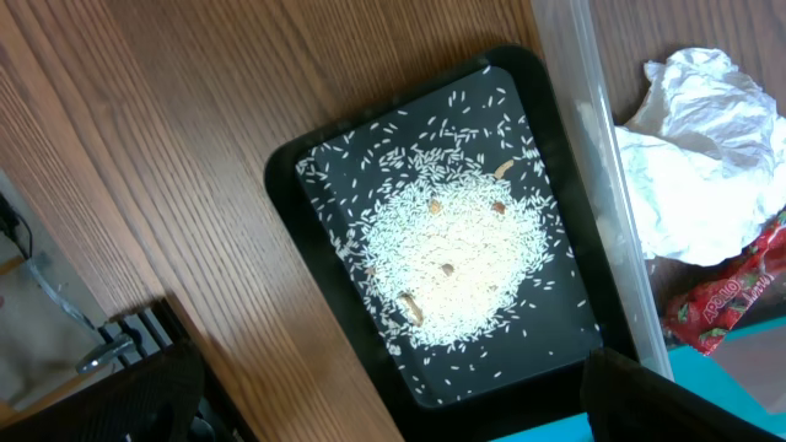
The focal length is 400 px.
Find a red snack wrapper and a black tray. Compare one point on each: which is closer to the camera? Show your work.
Red snack wrapper: at (705, 312), depth ~ 27.0 cm
Black tray: at (520, 404), depth ~ 33.2 cm
Comparison: 27.0 < 33.2
Closer to the camera: red snack wrapper
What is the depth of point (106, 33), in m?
0.275
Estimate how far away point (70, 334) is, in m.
1.310
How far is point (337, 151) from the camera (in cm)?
28.9
